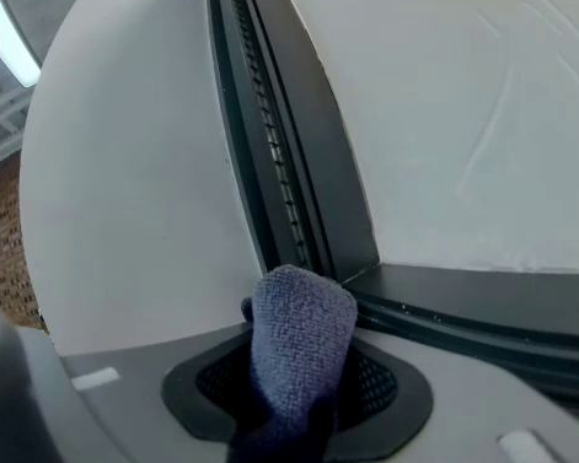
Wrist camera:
How far back from the lens is point <252, 281> (centimetres)? Number only. 22.1
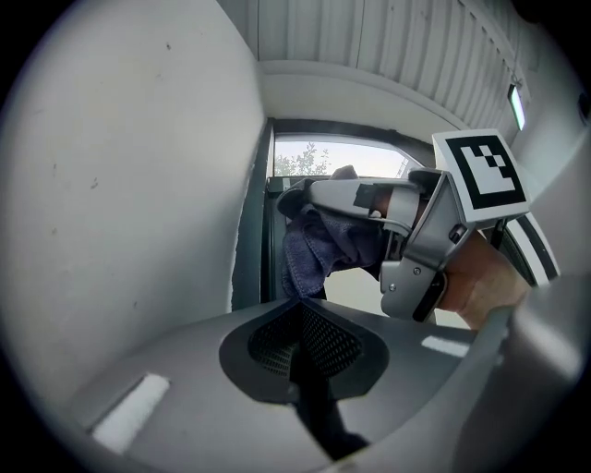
How far back from the lens is point <231, 318> (centimetres)? Number only. 7.2
